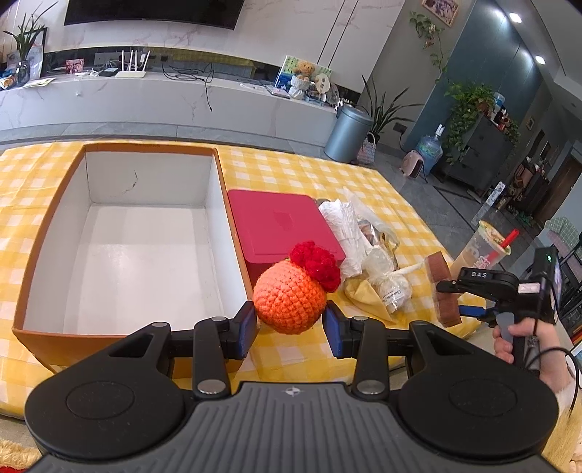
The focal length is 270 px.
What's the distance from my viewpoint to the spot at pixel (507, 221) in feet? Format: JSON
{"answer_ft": 9.3}

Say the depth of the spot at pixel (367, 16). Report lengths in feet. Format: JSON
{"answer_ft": 4.7}

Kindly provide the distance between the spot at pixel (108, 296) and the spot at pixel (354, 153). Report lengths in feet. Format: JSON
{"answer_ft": 6.0}

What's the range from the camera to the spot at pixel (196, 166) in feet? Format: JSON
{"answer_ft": 1.2}

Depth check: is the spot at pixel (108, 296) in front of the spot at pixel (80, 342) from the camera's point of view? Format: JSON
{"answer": false}

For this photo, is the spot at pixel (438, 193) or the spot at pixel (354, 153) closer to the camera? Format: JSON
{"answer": "spot at pixel (354, 153)"}

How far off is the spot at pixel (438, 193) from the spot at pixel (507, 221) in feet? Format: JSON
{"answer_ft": 5.4}

